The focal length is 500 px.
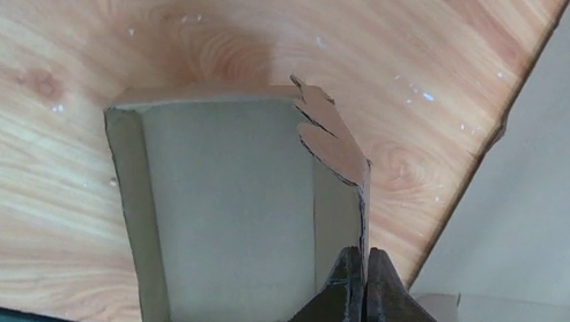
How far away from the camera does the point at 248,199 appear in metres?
0.232

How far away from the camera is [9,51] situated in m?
0.225

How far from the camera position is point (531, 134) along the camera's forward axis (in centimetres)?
33.5

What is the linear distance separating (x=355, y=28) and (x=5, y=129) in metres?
0.168

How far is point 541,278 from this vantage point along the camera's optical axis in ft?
1.386

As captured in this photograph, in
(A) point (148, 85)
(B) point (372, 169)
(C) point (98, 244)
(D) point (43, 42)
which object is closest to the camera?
(D) point (43, 42)

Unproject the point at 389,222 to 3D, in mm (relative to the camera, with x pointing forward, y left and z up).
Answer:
(332, -71, -41)

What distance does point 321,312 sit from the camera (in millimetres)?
92

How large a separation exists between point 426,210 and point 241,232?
0.509 ft

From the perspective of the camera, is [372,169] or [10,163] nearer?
[10,163]

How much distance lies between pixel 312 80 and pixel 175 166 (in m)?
0.086

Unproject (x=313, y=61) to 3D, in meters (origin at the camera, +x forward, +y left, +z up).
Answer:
(0.266, -0.016, 0.052)

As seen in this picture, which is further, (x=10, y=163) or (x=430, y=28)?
(x=430, y=28)

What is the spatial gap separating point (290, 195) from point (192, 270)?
0.210 feet

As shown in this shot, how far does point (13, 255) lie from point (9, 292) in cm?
2.2

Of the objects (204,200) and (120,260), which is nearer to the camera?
(204,200)

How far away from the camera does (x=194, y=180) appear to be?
0.234 m

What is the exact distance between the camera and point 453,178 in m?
0.334

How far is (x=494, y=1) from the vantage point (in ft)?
0.928

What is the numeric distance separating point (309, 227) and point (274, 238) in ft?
0.058

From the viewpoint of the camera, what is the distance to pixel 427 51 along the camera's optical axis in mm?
284

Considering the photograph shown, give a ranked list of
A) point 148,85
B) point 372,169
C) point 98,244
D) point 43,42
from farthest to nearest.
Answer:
point 372,169 > point 98,244 > point 148,85 > point 43,42

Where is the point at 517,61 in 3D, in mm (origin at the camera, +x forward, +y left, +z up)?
(307, -149, 65)
